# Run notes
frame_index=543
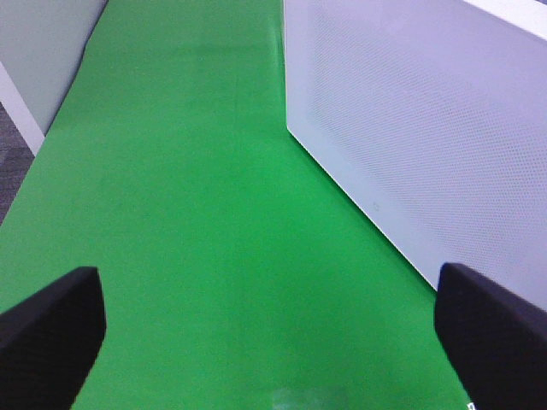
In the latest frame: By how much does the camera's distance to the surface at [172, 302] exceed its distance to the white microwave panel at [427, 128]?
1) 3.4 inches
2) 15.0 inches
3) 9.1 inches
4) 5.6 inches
1
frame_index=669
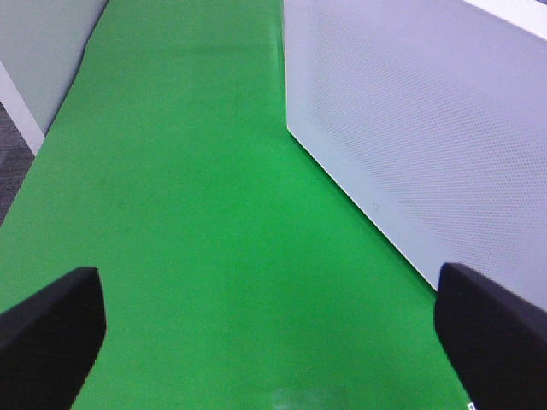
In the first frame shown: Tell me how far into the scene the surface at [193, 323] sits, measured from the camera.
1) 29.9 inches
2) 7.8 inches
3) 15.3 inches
3
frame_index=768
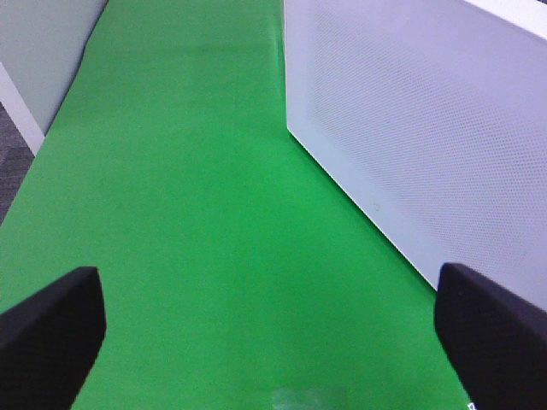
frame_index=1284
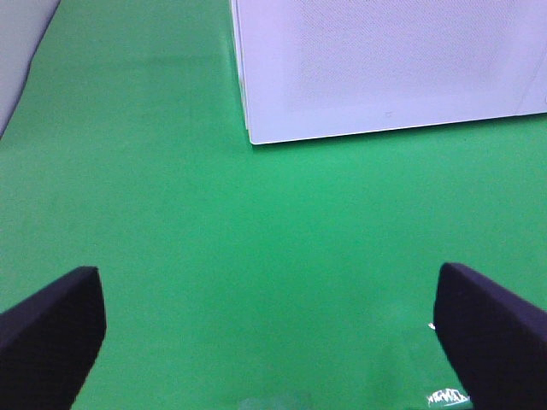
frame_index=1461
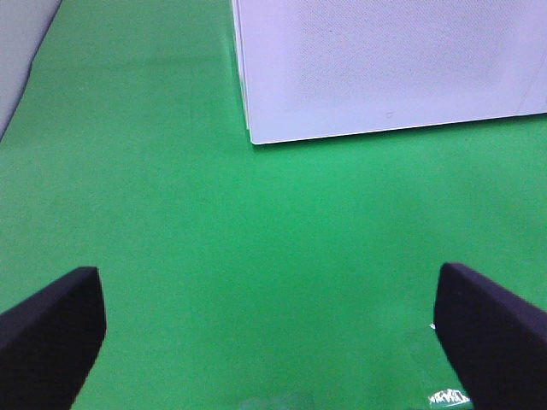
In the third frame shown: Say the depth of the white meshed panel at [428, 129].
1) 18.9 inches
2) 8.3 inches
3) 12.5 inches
3
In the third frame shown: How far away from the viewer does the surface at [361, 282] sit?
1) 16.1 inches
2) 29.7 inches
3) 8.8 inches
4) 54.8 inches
1
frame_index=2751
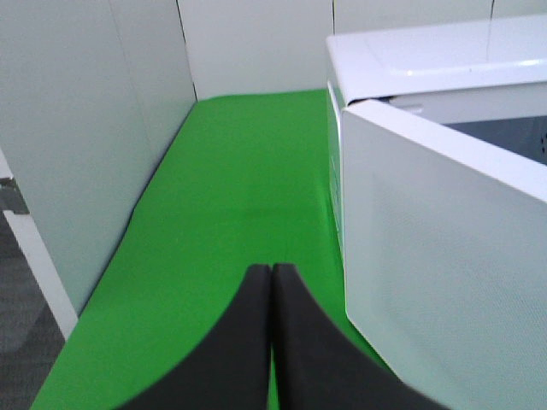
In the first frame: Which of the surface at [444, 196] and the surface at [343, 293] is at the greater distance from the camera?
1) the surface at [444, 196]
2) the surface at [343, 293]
2
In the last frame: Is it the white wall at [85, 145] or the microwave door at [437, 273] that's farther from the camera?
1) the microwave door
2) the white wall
2
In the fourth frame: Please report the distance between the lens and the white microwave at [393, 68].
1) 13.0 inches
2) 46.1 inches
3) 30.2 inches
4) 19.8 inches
4
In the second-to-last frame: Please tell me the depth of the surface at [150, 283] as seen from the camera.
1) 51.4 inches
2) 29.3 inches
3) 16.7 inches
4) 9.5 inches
3
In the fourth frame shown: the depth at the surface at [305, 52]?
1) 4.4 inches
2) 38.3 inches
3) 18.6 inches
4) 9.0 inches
3
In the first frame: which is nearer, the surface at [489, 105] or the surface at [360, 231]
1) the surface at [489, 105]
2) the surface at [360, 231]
1
